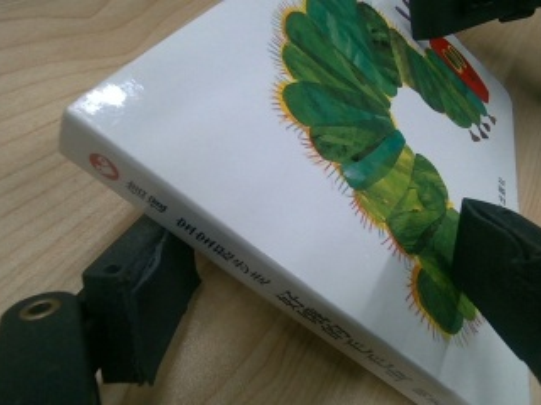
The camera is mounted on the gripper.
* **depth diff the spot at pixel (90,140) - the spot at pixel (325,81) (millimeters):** -32
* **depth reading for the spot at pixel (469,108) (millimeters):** 154
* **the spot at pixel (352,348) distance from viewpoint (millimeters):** 80
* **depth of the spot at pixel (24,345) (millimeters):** 51
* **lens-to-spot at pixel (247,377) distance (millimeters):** 96
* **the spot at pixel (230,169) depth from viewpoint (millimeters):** 73
